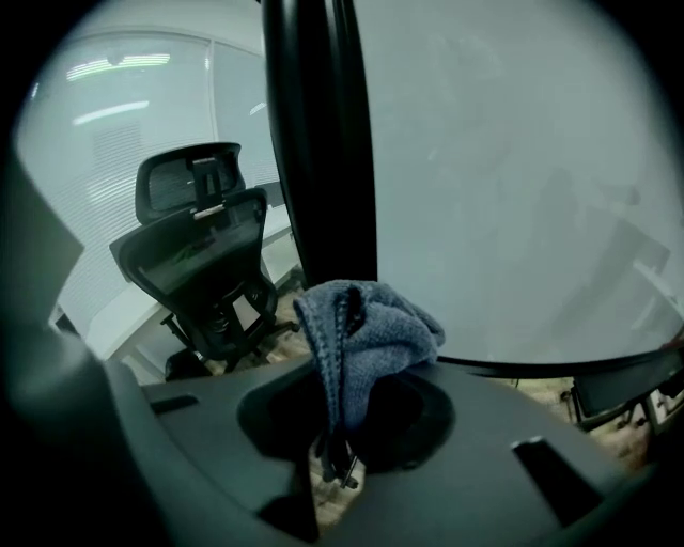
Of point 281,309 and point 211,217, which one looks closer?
point 211,217

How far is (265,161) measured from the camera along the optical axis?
47.05 inches

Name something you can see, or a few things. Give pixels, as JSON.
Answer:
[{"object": "bunched blue-grey cloth", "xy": [366, 333]}, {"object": "pale board", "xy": [514, 181]}]

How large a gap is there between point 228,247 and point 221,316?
29.7cm

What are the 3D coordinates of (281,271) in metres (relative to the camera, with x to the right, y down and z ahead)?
(-0.684, -0.018, 1.593)

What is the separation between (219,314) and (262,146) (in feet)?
4.695

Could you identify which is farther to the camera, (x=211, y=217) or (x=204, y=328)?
(x=204, y=328)

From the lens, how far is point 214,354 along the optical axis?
1.806ft

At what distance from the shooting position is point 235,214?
1.385 ft

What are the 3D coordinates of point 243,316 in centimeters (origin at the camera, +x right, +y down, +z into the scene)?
(-45.6, 18.8, 61.8)

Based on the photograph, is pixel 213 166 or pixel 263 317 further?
pixel 263 317

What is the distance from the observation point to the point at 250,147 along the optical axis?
102.3cm

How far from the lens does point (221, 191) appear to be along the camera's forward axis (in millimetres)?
327

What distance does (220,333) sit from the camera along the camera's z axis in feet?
1.877

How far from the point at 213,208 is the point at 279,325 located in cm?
101.6

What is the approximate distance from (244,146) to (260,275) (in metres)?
1.144

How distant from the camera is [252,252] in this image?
1.959 feet

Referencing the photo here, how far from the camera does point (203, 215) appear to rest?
0.316m
